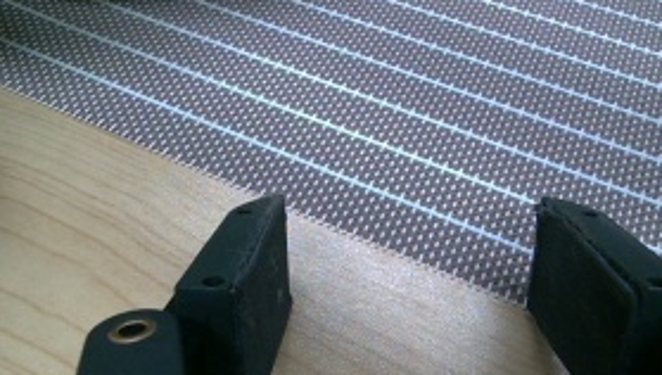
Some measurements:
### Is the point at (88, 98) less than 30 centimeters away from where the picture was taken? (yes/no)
Yes.

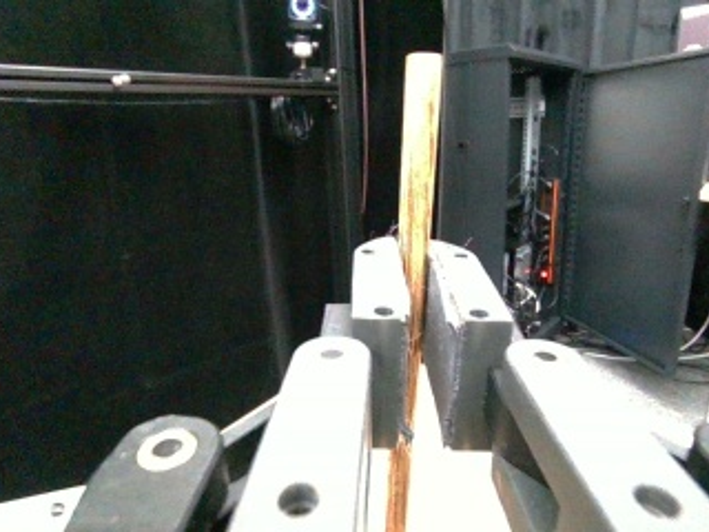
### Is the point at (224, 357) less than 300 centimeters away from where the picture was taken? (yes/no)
Yes.

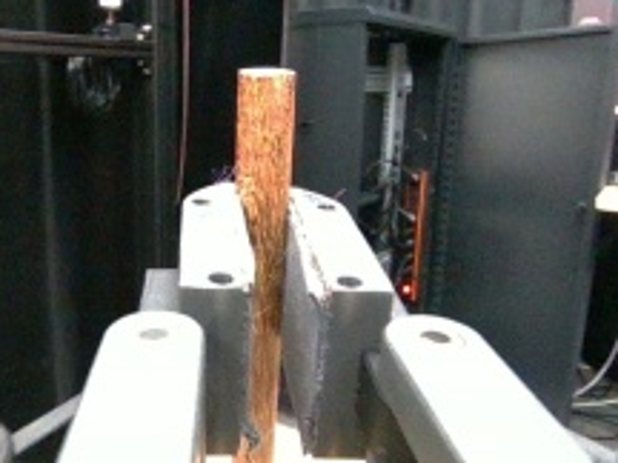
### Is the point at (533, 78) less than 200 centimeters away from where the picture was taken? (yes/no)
Yes.

